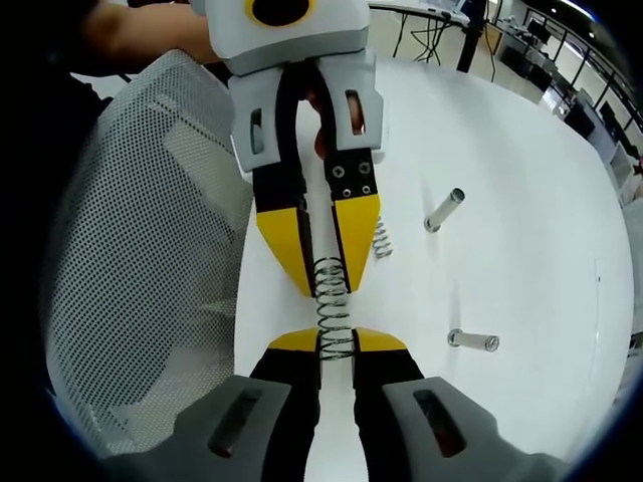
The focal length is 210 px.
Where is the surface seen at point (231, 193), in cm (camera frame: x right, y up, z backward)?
(-12.4, 5.6, -24.6)

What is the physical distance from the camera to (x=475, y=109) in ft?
0.84

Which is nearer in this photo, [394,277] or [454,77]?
[394,277]

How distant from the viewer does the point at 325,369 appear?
150mm

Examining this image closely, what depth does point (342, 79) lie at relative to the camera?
8.2cm

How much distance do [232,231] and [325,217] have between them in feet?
0.42

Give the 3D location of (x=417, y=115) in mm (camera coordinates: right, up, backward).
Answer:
(124, 170, -245)

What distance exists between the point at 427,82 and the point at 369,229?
0.37 metres

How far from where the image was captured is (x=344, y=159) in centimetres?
9.4

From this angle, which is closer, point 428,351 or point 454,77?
point 428,351

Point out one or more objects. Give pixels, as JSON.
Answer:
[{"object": "spring", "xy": [332, 302]}]

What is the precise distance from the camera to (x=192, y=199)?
0.19m

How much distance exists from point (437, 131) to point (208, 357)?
39.5 centimetres

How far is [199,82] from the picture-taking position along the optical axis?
15.4cm

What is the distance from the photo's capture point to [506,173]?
20.6cm

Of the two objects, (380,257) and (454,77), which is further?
(454,77)

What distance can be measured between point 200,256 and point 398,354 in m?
0.21

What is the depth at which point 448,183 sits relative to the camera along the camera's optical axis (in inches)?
8.00
